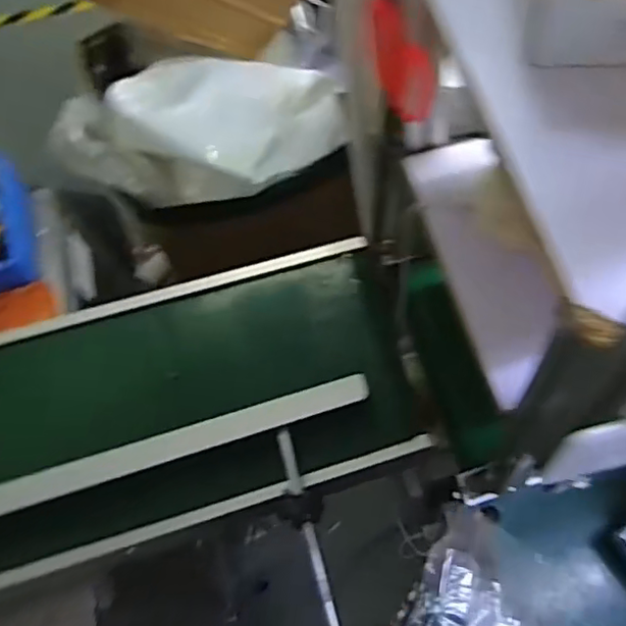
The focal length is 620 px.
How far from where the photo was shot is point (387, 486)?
1.263 meters

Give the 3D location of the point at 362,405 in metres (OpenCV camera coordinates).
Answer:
(0.065, 0.108, 0.724)

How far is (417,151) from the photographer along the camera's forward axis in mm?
675

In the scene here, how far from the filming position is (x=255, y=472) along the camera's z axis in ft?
2.751

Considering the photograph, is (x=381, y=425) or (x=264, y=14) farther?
(x=264, y=14)

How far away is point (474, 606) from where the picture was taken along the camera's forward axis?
40.4cm

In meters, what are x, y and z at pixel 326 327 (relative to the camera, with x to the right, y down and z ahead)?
(0.026, 0.019, 0.758)

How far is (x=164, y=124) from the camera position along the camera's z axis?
121.0 centimetres

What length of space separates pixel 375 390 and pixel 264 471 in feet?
0.666

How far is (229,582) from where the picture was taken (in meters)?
1.274

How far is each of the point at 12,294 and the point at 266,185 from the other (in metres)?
0.398

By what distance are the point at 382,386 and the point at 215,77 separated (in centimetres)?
74.2

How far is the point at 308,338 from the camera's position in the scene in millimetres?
755

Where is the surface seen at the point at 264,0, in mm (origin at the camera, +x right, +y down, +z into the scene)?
(-65, -527, 1113)

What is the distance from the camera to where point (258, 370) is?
0.745 metres

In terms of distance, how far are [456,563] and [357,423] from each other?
30.7 centimetres

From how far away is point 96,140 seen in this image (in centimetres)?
119.0

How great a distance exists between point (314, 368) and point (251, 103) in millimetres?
636

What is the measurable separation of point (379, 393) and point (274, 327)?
0.474ft
